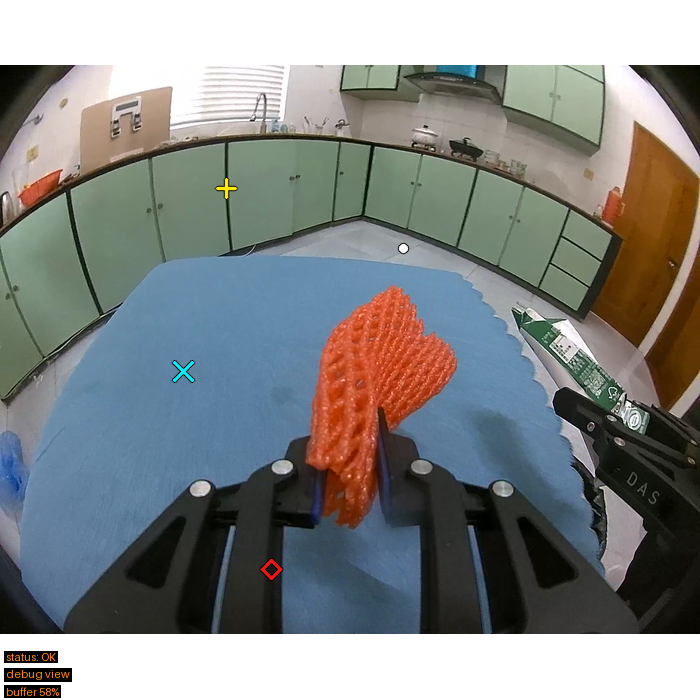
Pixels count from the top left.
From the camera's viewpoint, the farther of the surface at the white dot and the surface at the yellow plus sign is the surface at the white dot.
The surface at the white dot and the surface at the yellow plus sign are 125cm apart.
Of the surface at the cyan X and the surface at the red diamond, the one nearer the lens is the surface at the red diamond.
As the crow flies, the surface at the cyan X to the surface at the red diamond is 23cm.
